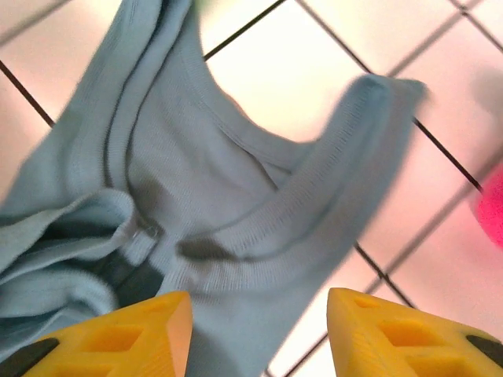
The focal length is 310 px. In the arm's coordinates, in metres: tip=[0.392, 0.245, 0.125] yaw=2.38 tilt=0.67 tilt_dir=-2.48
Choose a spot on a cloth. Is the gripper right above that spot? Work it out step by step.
Cloth: at (154, 192)
Where the gripper would land: (237, 277)
Offset right in the image ≈ -0.055 m
Offset up in the image ≈ 0.056 m
Image right, in the arm's axes = (cos(yaw), sin(yaw)) = (cos(2.38), sin(2.38)) = (-0.724, 0.690)
Image up, in the arm's axes = (-sin(yaw), cos(yaw)) = (-0.690, -0.724)
Move = offset right × image right + offset up × image up = -0.055 × (-0.724, 0.690) + 0.056 × (-0.690, -0.724) = (0.001, -0.078) m
Target = tip + move = (0.392, 0.245) + (0.001, -0.078) = (0.393, 0.167) m
Distance to move = √(0.001² + (-0.078)²) = 0.078 m
Lined up (within 0.02 m)? 0.078 ≥ 0.02, so no
